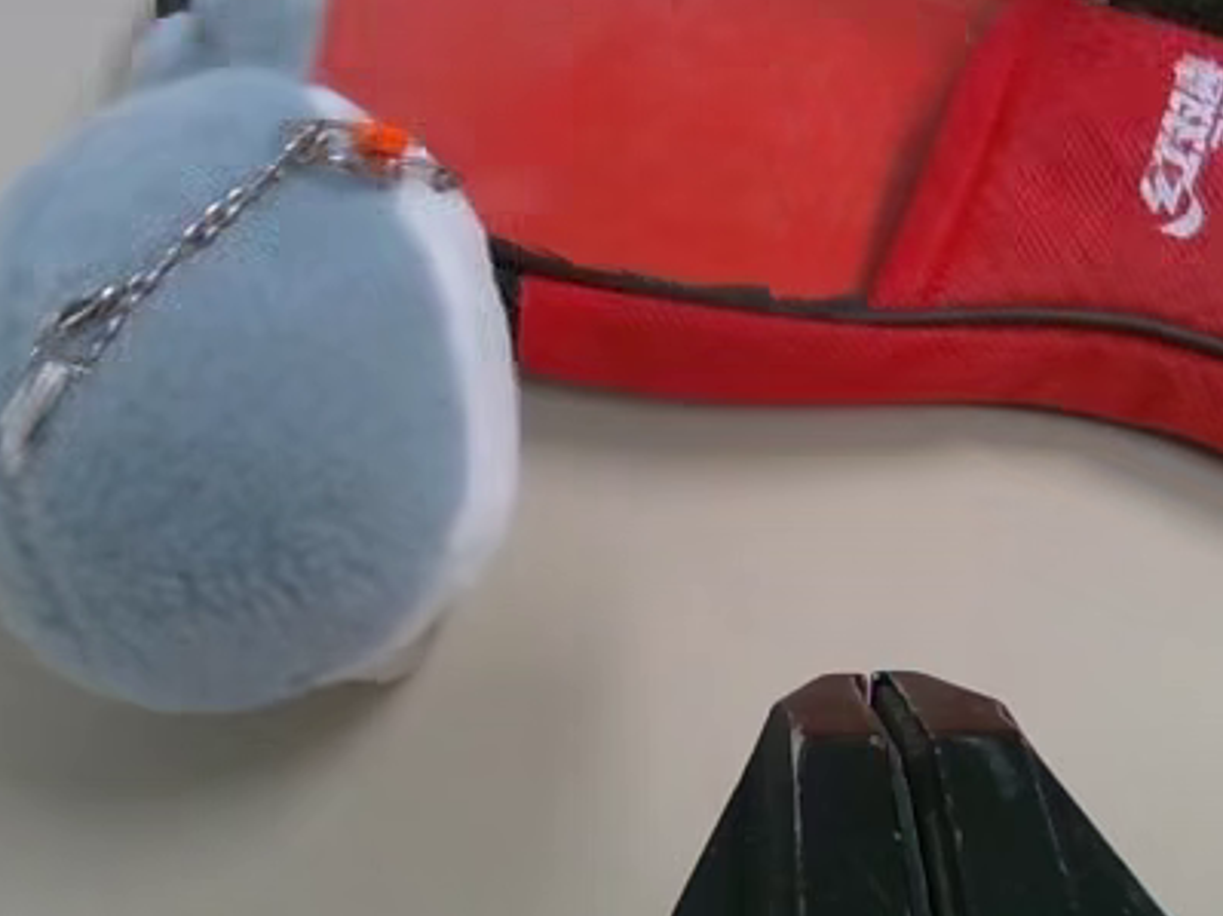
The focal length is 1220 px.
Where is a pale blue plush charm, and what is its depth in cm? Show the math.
Pixel: (228, 421)
Edges: (25, 639), (433, 169)
Span in pixels = √((433 − 25)² + (639 − 169)²) = 622 px
True span ≈ 7.0 cm
Depth = focal length × true span ÷ span in pixels = 1220 × 7.0 ÷ 622 = 13.7 cm
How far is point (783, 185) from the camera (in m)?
0.200
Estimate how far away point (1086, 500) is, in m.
0.202
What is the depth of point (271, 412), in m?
0.127
